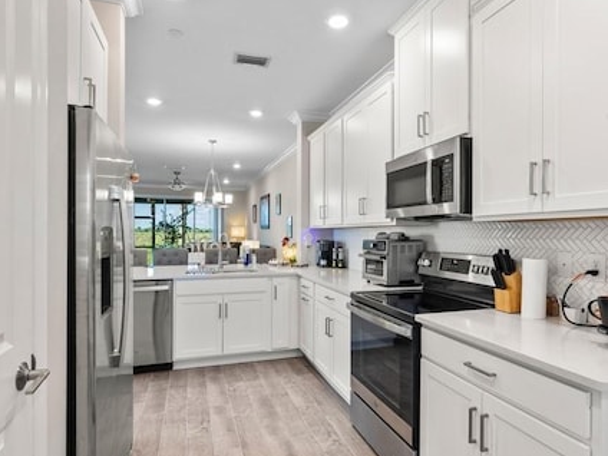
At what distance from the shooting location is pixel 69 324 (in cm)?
140

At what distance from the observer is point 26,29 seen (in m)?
1.11

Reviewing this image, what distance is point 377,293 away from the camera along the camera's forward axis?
2.58 meters

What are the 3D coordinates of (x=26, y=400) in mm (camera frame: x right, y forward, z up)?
(-743, 1110, -465)

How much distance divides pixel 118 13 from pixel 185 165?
641 centimetres

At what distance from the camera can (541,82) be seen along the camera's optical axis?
165 centimetres

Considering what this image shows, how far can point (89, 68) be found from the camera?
215cm

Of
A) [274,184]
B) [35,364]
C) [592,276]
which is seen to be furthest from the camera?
[274,184]

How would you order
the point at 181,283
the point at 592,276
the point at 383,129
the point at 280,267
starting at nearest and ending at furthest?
the point at 592,276, the point at 383,129, the point at 181,283, the point at 280,267

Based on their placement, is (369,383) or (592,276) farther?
(369,383)

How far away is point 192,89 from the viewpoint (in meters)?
4.18

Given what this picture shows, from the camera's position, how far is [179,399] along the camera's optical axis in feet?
10.4

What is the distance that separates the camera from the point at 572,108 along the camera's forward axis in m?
1.52

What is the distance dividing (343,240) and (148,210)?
8.55 m

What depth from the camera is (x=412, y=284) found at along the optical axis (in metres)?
2.95

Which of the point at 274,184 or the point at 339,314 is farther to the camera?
the point at 274,184

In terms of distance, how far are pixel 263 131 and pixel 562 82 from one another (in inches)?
180

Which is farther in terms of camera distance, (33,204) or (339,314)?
(339,314)

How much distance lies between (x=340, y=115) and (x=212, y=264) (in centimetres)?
243

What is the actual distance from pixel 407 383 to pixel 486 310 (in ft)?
1.76

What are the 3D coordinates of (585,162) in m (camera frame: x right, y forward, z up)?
(1.02, 1.47, 0.23)

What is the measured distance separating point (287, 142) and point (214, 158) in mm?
2002

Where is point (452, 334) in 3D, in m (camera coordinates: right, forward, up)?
(0.61, 1.66, -0.44)
